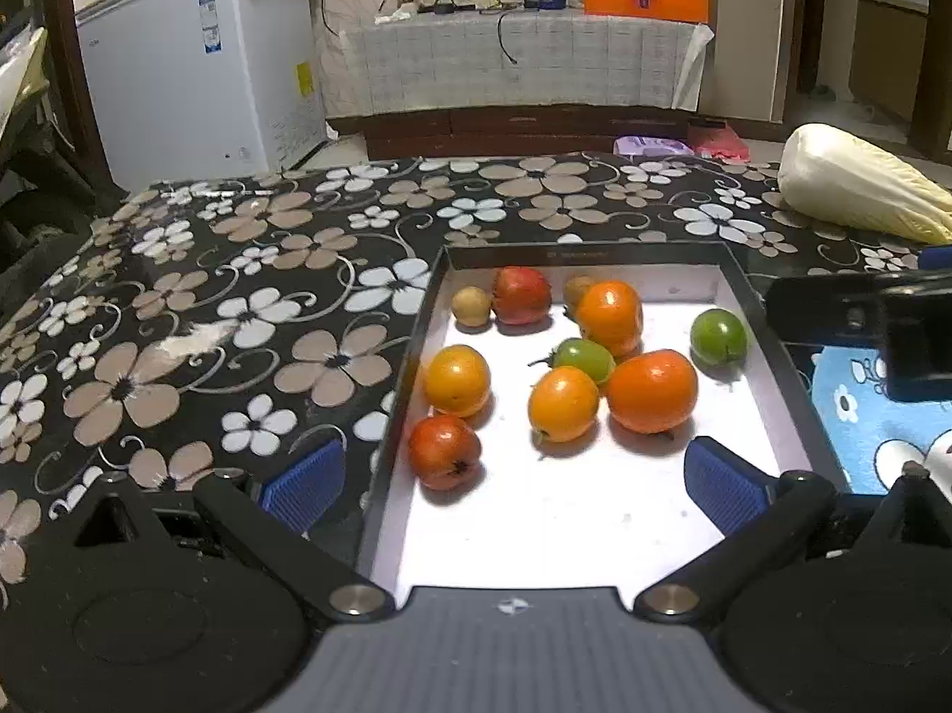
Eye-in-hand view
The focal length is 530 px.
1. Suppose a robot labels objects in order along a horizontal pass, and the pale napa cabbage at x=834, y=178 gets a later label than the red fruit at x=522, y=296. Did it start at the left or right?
left
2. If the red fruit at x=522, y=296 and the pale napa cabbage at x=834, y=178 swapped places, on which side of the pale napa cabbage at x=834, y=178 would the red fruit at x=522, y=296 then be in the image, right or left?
right
